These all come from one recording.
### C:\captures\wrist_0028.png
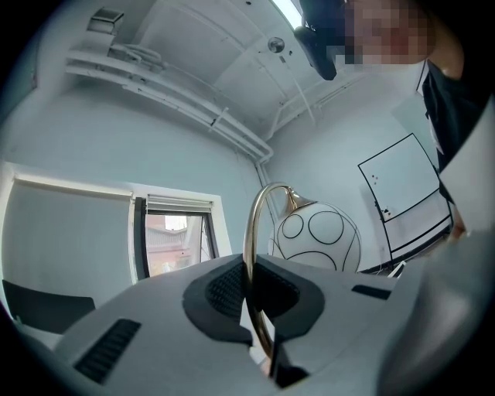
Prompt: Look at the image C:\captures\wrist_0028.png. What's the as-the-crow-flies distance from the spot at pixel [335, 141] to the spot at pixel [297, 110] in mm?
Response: About 996 mm.

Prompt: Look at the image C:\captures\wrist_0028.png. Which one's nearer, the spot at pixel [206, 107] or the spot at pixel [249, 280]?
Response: The spot at pixel [249, 280].

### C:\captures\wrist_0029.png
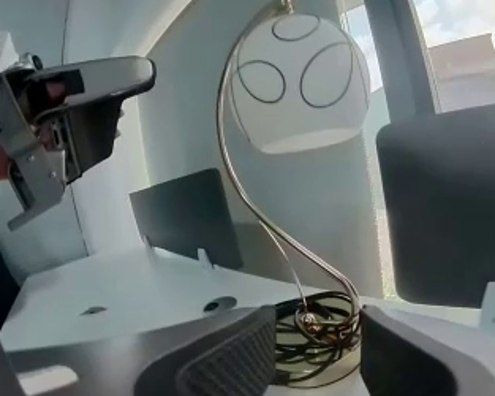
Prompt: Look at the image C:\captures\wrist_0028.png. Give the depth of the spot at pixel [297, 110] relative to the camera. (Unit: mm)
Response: It's 1962 mm away.

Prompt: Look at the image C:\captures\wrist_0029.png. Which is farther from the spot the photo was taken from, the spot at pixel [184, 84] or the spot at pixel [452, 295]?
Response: My answer is the spot at pixel [184, 84].

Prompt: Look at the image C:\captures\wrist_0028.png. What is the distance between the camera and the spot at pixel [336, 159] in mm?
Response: About 1658 mm from the camera.

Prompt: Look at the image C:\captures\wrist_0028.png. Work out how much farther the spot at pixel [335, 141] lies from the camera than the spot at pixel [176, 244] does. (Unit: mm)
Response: The spot at pixel [335, 141] sits 666 mm further back.

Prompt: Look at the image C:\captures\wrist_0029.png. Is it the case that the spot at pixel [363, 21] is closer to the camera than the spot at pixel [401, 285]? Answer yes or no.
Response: No.

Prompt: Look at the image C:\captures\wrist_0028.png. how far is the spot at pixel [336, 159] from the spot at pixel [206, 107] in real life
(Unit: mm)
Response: About 2137 mm, straight-line.

